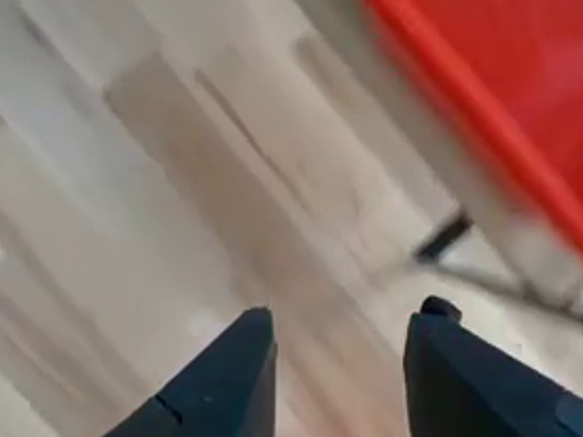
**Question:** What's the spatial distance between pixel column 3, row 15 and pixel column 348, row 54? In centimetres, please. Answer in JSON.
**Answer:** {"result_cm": 21.2}

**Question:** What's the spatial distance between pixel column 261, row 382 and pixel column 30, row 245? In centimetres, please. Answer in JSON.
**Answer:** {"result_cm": 30.3}

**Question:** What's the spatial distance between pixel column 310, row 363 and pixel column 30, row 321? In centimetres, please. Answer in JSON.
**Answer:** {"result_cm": 15.1}

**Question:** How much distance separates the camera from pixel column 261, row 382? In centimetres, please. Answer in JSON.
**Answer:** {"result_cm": 8.0}

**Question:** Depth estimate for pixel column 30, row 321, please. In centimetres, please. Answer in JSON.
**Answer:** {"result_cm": 35.5}

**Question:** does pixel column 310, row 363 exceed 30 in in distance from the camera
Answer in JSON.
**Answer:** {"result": false}

